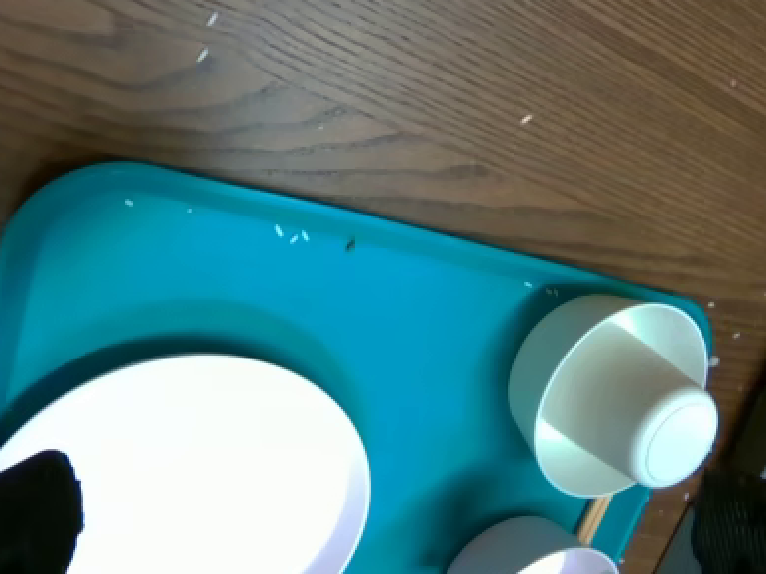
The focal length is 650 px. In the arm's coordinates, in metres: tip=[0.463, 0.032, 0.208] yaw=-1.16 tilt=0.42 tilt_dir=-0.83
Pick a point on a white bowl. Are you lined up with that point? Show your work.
White bowl: pixel (213, 445)
Spot straight below the gripper: (200, 196)
Gap right in the image ≈ -0.004 m
Gap up in the image ≈ -0.120 m
Image right, in the arm's axes = (cos(yaw), sin(yaw)) = (cos(-1.16), sin(-1.16)) = (0.399, -0.917)
Image up, in the arm's axes = (-sin(yaw), cos(yaw)) = (0.917, 0.399)
Move = gap right × image right + gap up × image up = -0.004 × (0.399, -0.917) + (-0.120) × (0.917, 0.399) = (-0.112, -0.044) m
New position = tip + move = (0.463, 0.032) + (-0.112, -0.044) = (0.351, -0.012) m
Distance to move = √((-0.112)² + (-0.044)²) = 0.120 m
Lined up (within 0.02 m)? 0.120 ≥ 0.02, so no
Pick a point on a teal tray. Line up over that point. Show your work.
Teal tray: pixel (151, 269)
Spot straight below the gripper: (200, 196)
Gap right in the image ≈ -0.023 m
Gap up in the image ≈ -0.032 m
Image right, in the arm's axes = (cos(yaw), sin(yaw)) = (cos(-1.16), sin(-1.16)) = (0.399, -0.917)
Image up, in the arm's axes = (-sin(yaw), cos(yaw)) = (0.917, 0.399)
Move = gap right × image right + gap up × image up = -0.023 × (0.399, -0.917) + (-0.032) × (0.917, 0.399) = (-0.039, 0.008) m
New position = tip + move = (0.463, 0.032) + (-0.039, 0.008) = (0.424, 0.040) m
Distance to move = √((-0.039)² + 0.008²) = 0.040 m
Lined up already (within 0.02 m)? 0.040 ≥ 0.02, so no
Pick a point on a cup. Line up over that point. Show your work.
Cup: pixel (614, 412)
Spot straight below the gripper: (200, 196)
Gap right in the image ≈ 0.180 m
Gap up in the image ≈ -0.109 m
Image right, in the arm's axes = (cos(yaw), sin(yaw)) = (cos(-1.16), sin(-1.16)) = (0.399, -0.917)
Image up, in the arm's axes = (-sin(yaw), cos(yaw)) = (0.917, 0.399)
Move = gap right × image right + gap up × image up = 0.180 × (0.399, -0.917) + (-0.109) × (0.917, 0.399) = (-0.028, -0.209) m
New position = tip + move = (0.463, 0.032) + (-0.028, -0.209) = (0.435, -0.177) m
Distance to move = √((-0.028)² + (-0.209)²) = 0.211 m
Lined up already (within 0.02 m)? 0.211 ≥ 0.02, so no
